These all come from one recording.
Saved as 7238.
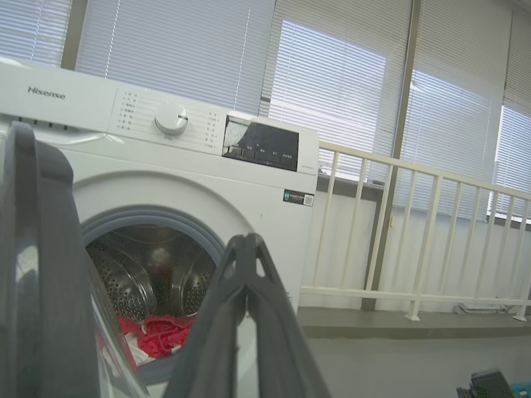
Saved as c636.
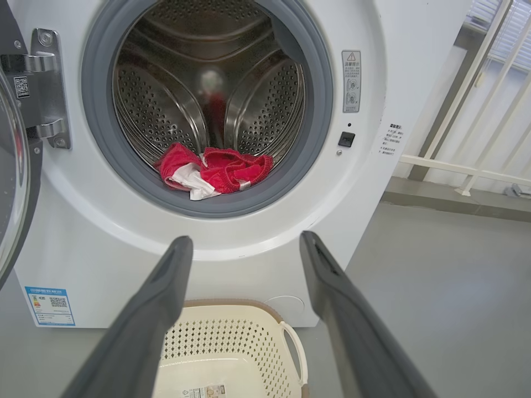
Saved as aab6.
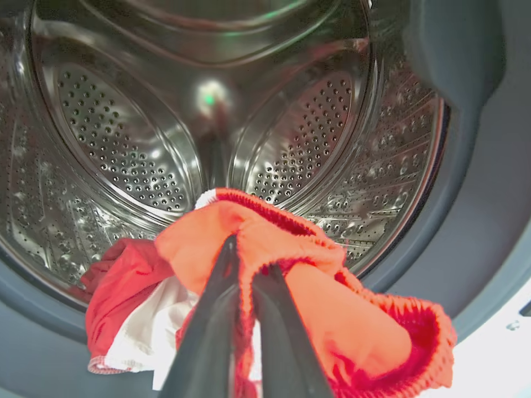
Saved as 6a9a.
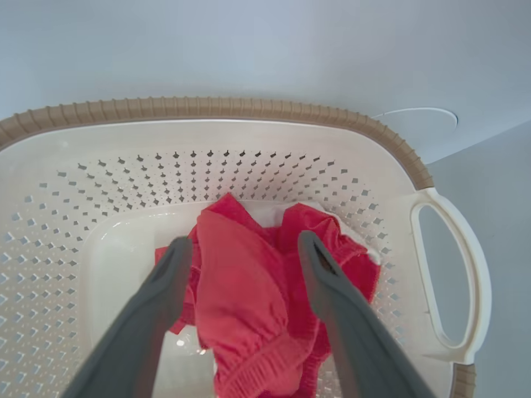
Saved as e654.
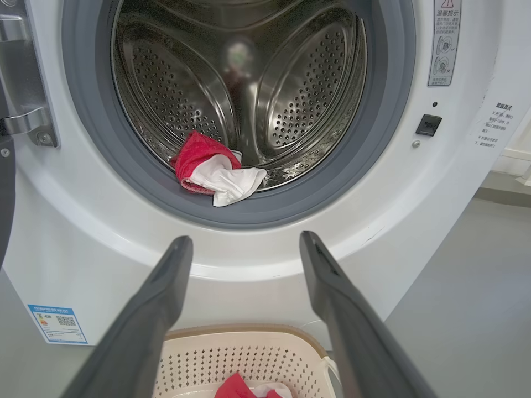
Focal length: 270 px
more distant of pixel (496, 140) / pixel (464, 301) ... pixel (464, 301)
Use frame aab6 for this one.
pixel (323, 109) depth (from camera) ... 0.36 meters
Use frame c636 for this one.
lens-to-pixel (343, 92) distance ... 0.36 meters
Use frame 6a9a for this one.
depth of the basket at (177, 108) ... 0.15 meters
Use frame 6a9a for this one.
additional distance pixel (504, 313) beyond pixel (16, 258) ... 0.18 meters
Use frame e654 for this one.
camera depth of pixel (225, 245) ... 0.35 meters
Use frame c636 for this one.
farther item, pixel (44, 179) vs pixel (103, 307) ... pixel (103, 307)
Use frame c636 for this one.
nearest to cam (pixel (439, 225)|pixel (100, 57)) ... pixel (100, 57)
